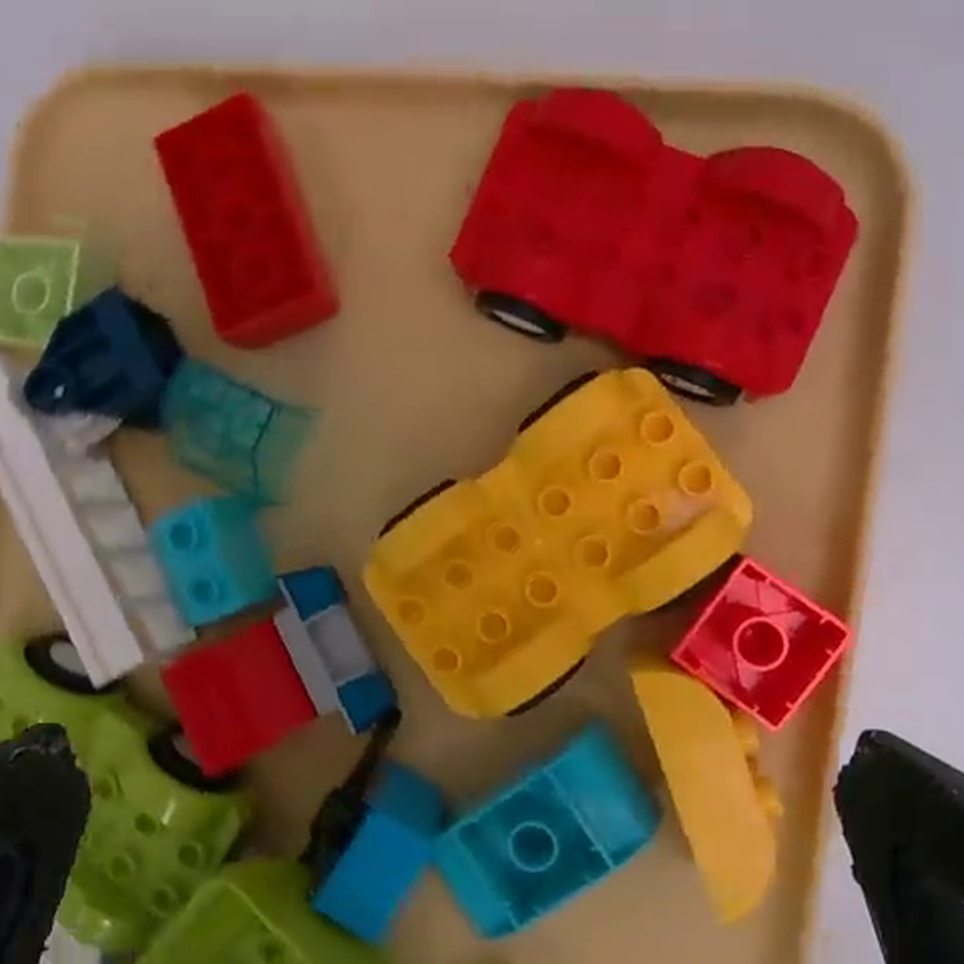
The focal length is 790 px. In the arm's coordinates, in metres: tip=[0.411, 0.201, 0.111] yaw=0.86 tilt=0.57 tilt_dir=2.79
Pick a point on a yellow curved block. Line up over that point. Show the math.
Yellow curved block: at (726, 804)
Going straight down, the gripper lands at: (551, 657)
Gap right in the image ≈ 0.041 m
Gap up in the image ≈ -0.034 m
Image right, in the arm's axes = (cos(yaw), sin(yaw)) = (cos(0.86), sin(0.86)) = (0.652, 0.758)
Image up, in the arm's axes = (-sin(yaw), cos(yaw)) = (-0.758, 0.652)
Move = gap right × image right + gap up × image up = 0.041 × (0.652, 0.758) + (-0.034) × (-0.758, 0.652) = (0.053, 0.009) m
Goal = tip + move = (0.411, 0.201) + (0.053, 0.009) = (0.464, 0.210) m
Length of the move = √(0.053² + 0.009²) = 0.054 m
Lined up already (within 0.02 m)? 0.054 ≥ 0.02, so no
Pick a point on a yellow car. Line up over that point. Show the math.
Yellow car: at (609, 511)
Going straight down, the gripper lands at: (551, 657)
Gap right in the image ≈ 0.015 m
Gap up in the image ≈ 0.036 m
Image right, in the arm's axes = (cos(yaw), sin(yaw)) = (cos(0.86), sin(0.86)) = (0.652, 0.758)
Image up, in the arm's axes = (-sin(yaw), cos(yaw)) = (-0.758, 0.652)
Move = gap right × image right + gap up × image up = 0.015 × (0.652, 0.758) + 0.036 × (-0.758, 0.652) = (-0.018, 0.035) m
Goal = tip + move = (0.411, 0.201) + (-0.018, 0.035) = (0.393, 0.236) m
Length of the move = √((-0.018)² + 0.035²) = 0.039 m
Lined up already (within 0.02 m)? 0.039 ≥ 0.02, so no
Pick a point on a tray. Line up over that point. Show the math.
Tray: at (390, 149)
Going straight down, the gripper lands at: (551, 657)
Gap right in the image ≈ -0.048 m
Gap up in the image ≈ 0.148 m
Image right, in the arm's axes = (cos(yaw), sin(yaw)) = (cos(0.86), sin(0.86)) = (0.652, 0.758)
Image up, in the arm's axes = (-sin(yaw), cos(yaw)) = (-0.758, 0.652)
Move = gap right × image right + gap up × image up = -0.048 × (0.652, 0.758) + 0.148 × (-0.758, 0.652) = (-0.143, 0.060) m
Goal = tip + move = (0.411, 0.201) + (-0.143, 0.060) = (0.268, 0.261) m
Length of the move = √((-0.143)² + 0.060²) = 0.155 m
Lined up already (within 0.02 m)? 0.155 ≥ 0.02, so no
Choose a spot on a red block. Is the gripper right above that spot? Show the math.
Red block: at (229, 175)
Going straight down, the gripper lands at: (551, 657)
Gap right in the image ≈ -0.088 m
Gap up in the image ≈ 0.134 m
Image right, in the arm's axes = (cos(yaw), sin(yaw)) = (cos(0.86), sin(0.86)) = (0.652, 0.758)
Image up, in the arm's axes = (-sin(yaw), cos(yaw)) = (-0.758, 0.652)
Move = gap right × image right + gap up × image up = -0.088 × (0.652, 0.758) + 0.134 × (-0.758, 0.652) = (-0.159, 0.021) m
Goal = tip + move = (0.411, 0.201) + (-0.159, 0.021) = (0.252, 0.222) m
Length of the move = √((-0.159)² + 0.021²) = 0.160 m
Lined up (within 0.02 m)? 0.160 ≥ 0.02, so no
